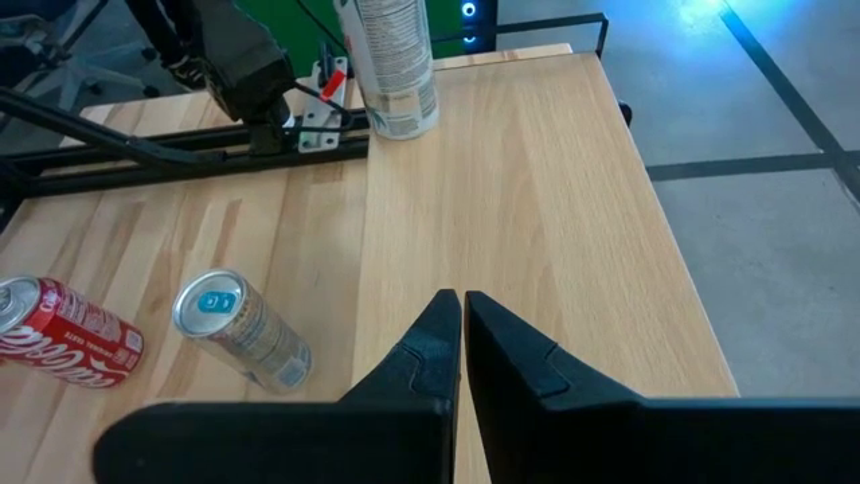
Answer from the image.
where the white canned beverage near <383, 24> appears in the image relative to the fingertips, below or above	Above.
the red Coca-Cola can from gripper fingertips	39.0 cm.
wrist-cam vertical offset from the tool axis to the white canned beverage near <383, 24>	8.4 cm up.
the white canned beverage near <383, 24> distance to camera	26.6 cm.
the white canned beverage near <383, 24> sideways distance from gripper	3.8 cm left.
